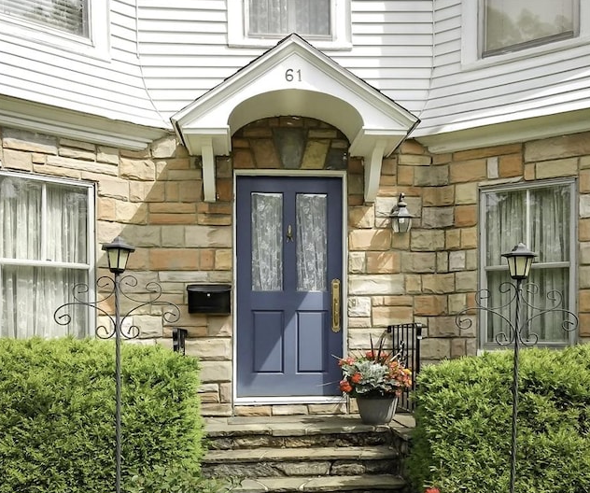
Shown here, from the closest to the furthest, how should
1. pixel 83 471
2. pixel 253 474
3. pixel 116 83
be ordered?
pixel 83 471, pixel 253 474, pixel 116 83

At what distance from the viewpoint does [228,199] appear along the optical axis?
5.77 meters

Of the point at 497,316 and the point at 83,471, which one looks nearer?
the point at 83,471

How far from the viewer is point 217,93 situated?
16.7 feet

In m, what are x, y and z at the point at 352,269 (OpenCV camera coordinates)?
(0.53, 0.21, 5.87)

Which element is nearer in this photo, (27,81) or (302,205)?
(27,81)

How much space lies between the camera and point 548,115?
207 inches

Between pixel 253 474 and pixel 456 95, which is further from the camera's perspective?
pixel 456 95

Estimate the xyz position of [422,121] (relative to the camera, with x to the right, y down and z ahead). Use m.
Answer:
(1.20, -1.18, 5.98)

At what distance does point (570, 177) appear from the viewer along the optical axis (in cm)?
534

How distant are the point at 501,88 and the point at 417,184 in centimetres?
112

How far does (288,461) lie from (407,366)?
1.58 metres

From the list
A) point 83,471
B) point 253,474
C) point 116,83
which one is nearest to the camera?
point 83,471

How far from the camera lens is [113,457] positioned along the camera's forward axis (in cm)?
403

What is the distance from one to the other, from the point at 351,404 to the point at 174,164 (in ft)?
8.95

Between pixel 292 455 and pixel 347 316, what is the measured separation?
1484 millimetres

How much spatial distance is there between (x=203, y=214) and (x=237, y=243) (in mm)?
427

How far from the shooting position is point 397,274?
5.91m

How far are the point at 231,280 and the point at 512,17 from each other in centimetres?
354

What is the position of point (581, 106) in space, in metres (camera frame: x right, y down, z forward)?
(2.32, -1.13, 5.13)

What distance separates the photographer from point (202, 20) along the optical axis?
5.92 meters

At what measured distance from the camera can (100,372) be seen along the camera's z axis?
4128 millimetres

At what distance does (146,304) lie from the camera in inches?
218
